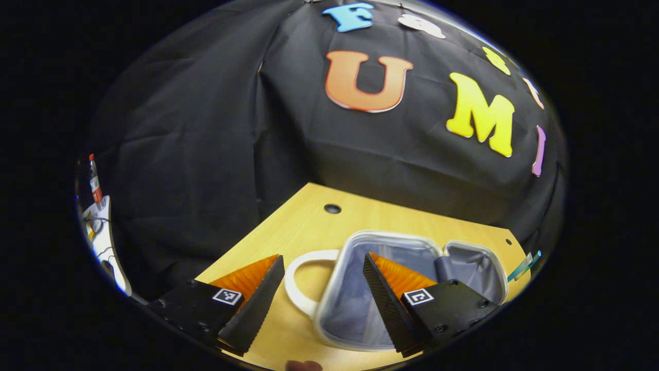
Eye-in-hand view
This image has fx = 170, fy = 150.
the surface at (x=410, y=174) distance from lens ... 48.8 cm.
front-most of the surface at (x=350, y=310), the surface at (x=408, y=151) ... The surface at (x=350, y=310).
the surface at (x=334, y=293) depth estimate ... 15.3 cm.
estimated depth of the surface at (x=361, y=100) ... 44.4 cm.
the surface at (x=398, y=103) distance to camera ... 41.4 cm.
d(the surface at (x=395, y=80), the surface at (x=398, y=103)) ... 9.8 cm.
depth of the surface at (x=395, y=80) ... 38.2 cm.
